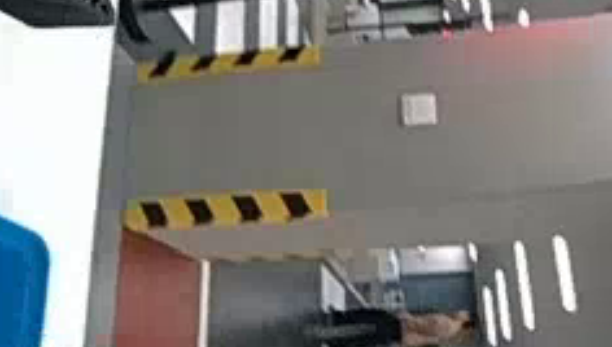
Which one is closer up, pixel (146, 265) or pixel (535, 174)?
Pixel (535, 174)
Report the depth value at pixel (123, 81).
2.39 m
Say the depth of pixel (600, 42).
2.08 m
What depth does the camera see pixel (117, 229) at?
2.27 m
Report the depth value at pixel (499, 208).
2.14 m
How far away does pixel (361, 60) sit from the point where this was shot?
2.26 m
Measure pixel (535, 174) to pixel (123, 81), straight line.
1.68 m
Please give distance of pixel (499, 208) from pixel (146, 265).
1.57 m
